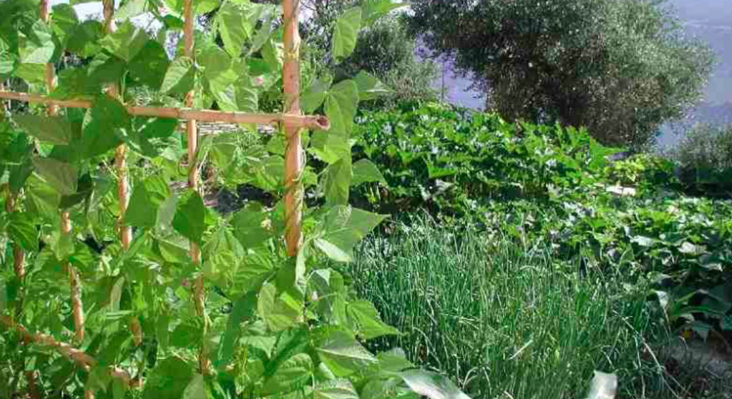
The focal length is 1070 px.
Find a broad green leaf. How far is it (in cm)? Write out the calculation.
Pixel: (235, 327)
Opposite edges: (217, 367), (251, 291)
Apparent size = sqrt((251 - 217)**2 + (367 - 291)**2) = 83 px
Real size ~ 13.0 cm
Depth = focal length * real size / apparent size = 1070 * 13.0 / 83 = 167.6 cm
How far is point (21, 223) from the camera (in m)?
1.93
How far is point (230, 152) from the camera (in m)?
1.74
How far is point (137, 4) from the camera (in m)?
1.74
